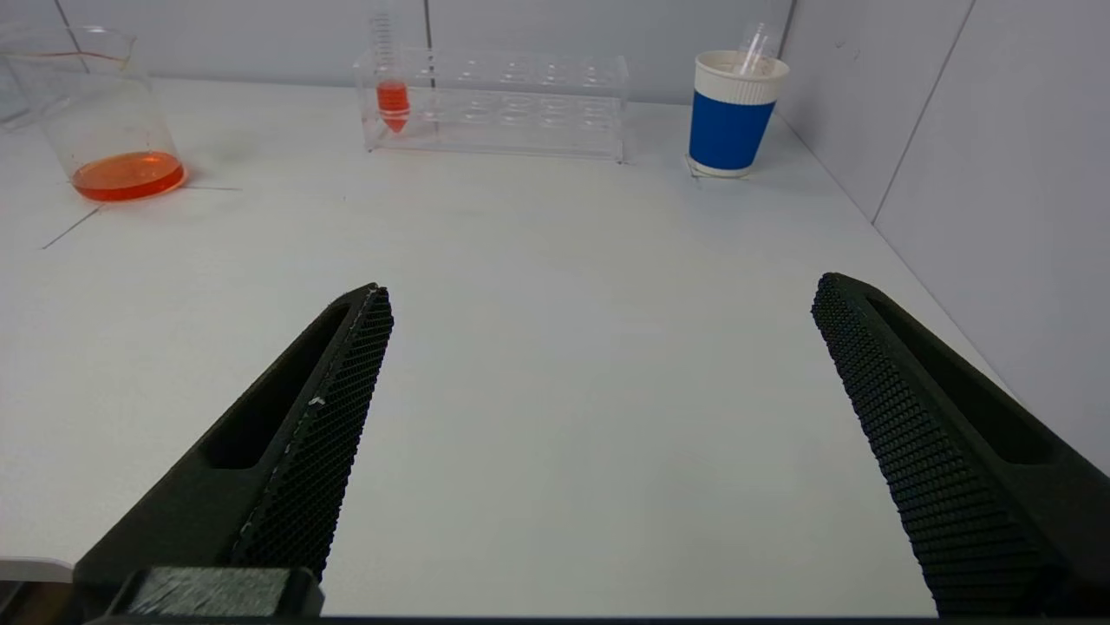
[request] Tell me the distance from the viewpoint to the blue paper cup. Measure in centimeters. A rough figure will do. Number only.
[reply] 45
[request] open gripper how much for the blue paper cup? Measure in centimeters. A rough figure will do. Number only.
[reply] 6
